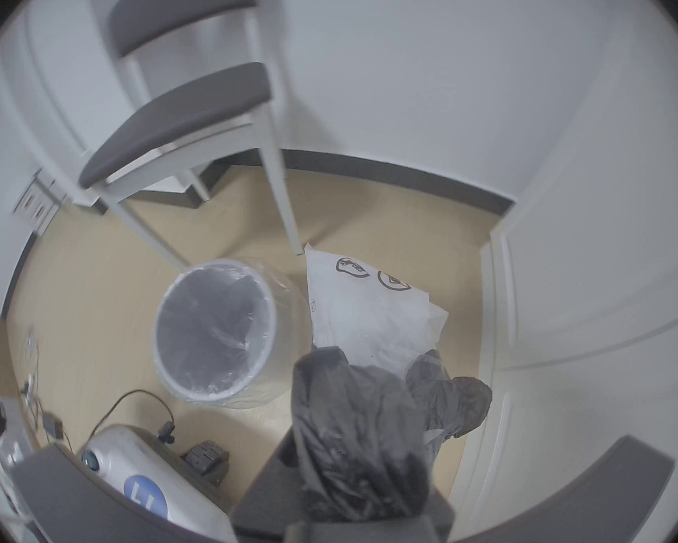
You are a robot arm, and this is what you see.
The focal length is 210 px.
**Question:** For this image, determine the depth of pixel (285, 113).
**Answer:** Approximately 60 cm.

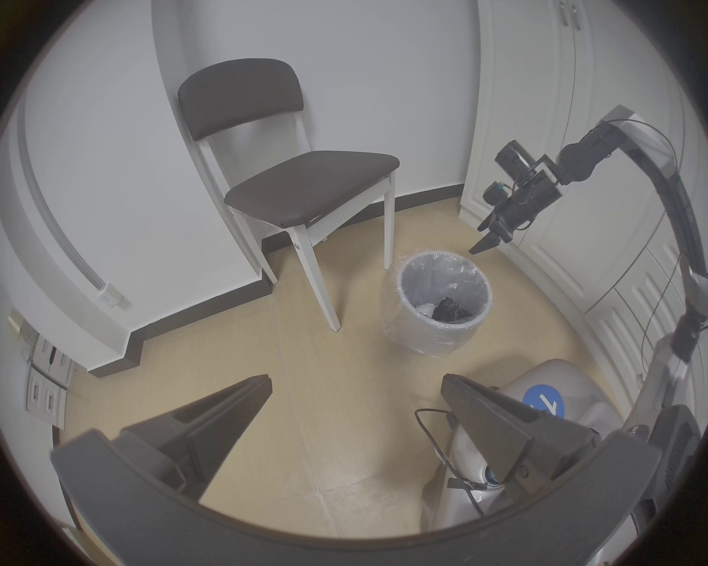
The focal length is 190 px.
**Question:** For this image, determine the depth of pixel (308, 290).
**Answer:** Approximately 75 cm.

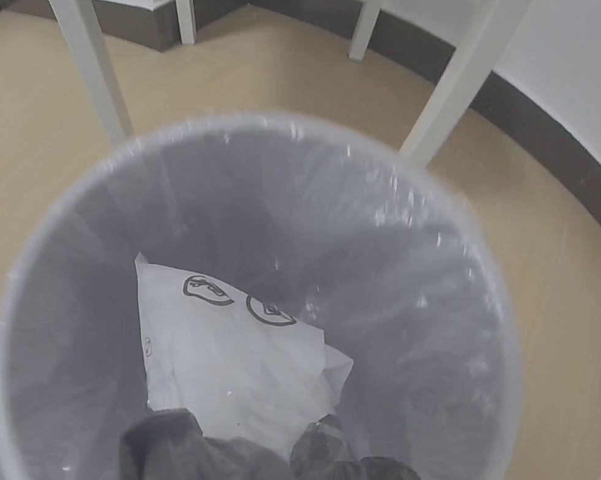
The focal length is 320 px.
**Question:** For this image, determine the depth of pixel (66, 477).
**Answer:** Approximately 8 cm.

